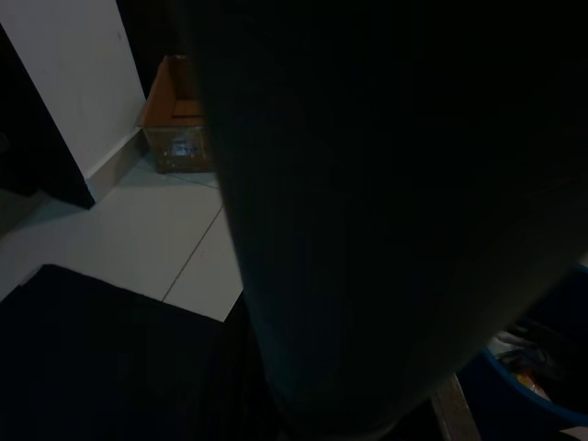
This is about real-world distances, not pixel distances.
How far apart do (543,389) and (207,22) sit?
2.697 feet

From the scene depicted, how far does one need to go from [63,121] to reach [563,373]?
4.023ft

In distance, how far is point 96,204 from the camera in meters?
1.102

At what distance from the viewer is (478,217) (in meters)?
0.040

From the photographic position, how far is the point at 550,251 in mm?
43

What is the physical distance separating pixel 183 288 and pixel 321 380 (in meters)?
0.930

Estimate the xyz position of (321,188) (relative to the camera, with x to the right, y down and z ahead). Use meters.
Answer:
(0.003, -0.003, 0.041)

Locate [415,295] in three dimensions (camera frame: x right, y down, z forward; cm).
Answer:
(1.4, 0.9, 4.4)

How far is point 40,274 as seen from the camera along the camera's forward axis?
92.7cm

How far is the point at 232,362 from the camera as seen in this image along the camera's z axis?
2.84 inches

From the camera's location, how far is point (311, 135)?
0.128 ft

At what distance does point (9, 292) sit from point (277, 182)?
1121mm

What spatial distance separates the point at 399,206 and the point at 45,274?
1.109m

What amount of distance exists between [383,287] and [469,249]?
0.035ft

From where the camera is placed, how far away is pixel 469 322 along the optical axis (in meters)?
0.048

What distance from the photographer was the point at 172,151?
1136 millimetres

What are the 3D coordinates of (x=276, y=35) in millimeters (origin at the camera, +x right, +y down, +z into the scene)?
(-2, -18, 37)

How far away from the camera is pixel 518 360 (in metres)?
0.678
